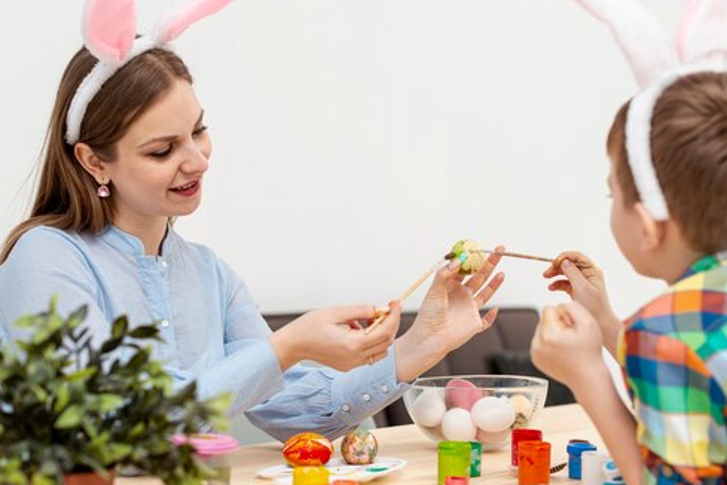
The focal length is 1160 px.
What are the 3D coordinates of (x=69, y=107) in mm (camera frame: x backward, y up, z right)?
(-1982, 229, -501)

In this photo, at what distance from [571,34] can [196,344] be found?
2167mm

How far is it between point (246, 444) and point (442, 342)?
430 millimetres

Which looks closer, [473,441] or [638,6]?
[638,6]

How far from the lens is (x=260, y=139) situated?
10.2ft

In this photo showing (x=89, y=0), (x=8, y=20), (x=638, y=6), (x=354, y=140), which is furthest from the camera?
(x=354, y=140)

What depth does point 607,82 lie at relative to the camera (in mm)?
3888

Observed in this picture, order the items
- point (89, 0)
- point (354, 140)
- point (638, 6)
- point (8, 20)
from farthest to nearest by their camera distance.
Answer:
1. point (354, 140)
2. point (8, 20)
3. point (89, 0)
4. point (638, 6)

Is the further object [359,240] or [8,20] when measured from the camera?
[359,240]

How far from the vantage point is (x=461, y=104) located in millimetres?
3515

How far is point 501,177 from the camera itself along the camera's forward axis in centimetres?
362

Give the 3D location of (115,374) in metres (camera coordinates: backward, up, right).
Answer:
(-1.16, -0.13, -0.25)

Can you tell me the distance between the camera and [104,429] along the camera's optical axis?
1147 mm

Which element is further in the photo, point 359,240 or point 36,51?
point 359,240

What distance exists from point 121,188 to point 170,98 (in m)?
0.18

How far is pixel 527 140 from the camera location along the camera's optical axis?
368cm

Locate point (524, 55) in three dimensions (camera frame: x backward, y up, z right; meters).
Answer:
(-3.66, 0.59, 0.51)

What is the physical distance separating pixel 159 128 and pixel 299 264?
1307mm

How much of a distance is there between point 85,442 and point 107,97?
3.01ft

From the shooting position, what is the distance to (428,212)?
11.3 ft

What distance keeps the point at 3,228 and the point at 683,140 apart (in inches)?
72.9

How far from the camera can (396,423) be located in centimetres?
310

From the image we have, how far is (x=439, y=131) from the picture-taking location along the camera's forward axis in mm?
3467
